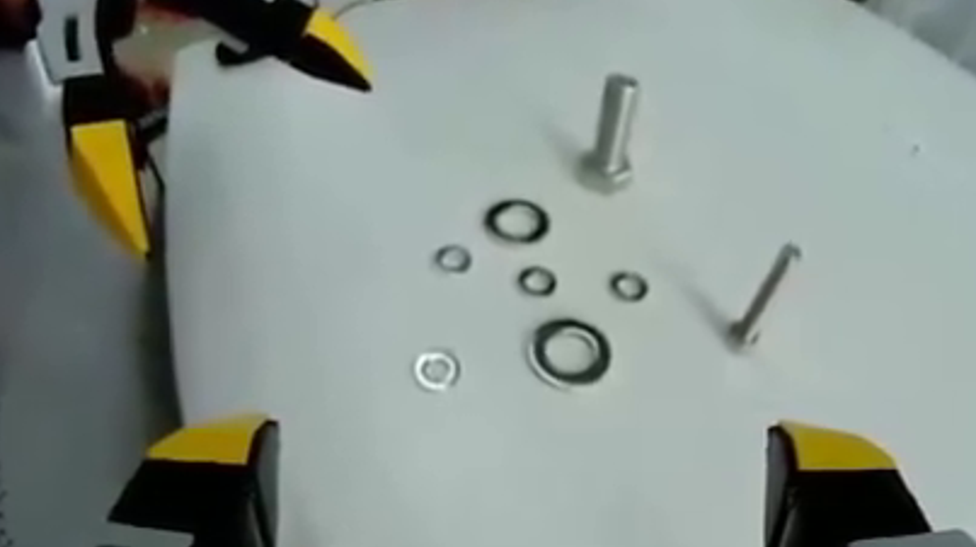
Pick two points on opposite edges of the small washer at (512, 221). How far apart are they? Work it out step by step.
Real span: about 3.4 cm
Opposite edges: (485, 221), (548, 221)
Span in the image = 548 - 485 = 63 px
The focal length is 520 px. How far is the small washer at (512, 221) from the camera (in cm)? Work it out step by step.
Depth = focal length * real span / span in the image = 520 * 3.4 / 63 = 28.1 cm
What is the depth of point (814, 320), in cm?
22.8
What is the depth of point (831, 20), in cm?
68.4
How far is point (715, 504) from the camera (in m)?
0.160
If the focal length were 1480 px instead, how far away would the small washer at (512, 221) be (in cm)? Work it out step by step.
Depth = focal length * real span / span in the image = 1480 * 3.4 / 63 = 79.9 cm
